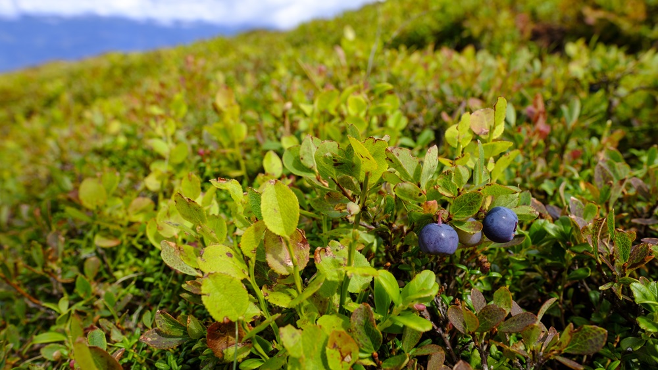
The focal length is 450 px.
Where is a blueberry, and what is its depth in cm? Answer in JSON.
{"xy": [438, 239], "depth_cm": 9.4}
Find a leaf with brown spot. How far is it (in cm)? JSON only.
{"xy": [283, 254], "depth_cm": 9.7}
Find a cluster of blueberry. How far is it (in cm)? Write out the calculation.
Location: (451, 237)
Endpoints: (419, 244), (518, 220)
Apparent size = √((518 − 419)² + (244 − 220)²) = 102 px
True size ≈ 2.2 cm
Depth = focal length × true size / apparent size = 450 × 2.2 / 102 = 9.7 cm
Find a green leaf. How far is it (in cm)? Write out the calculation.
Location: (279, 208)
Endpoints: (273, 181), (286, 236)
Apparent size = √((286 − 273)² + (236 − 181)²) = 57 px
True size ≈ 1.2 cm
Depth = focal length × true size / apparent size = 450 × 1.2 / 57 = 9.5 cm
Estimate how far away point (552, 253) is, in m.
0.124
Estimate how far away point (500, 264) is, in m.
0.132
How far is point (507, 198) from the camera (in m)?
0.105
